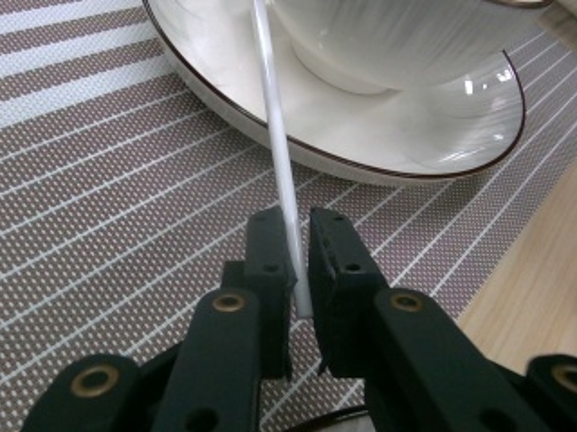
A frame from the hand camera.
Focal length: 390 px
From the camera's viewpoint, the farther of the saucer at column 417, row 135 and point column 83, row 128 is the saucer at column 417, row 135.
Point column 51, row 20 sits one hundred fifty-nine millimetres from the camera.
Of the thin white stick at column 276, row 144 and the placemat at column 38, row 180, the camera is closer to the thin white stick.
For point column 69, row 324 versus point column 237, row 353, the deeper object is point column 69, row 324.
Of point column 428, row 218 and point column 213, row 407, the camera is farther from point column 428, row 218.
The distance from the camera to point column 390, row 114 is one hundred ninety millimetres.
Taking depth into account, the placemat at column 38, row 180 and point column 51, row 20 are eighty-four millimetres apart.
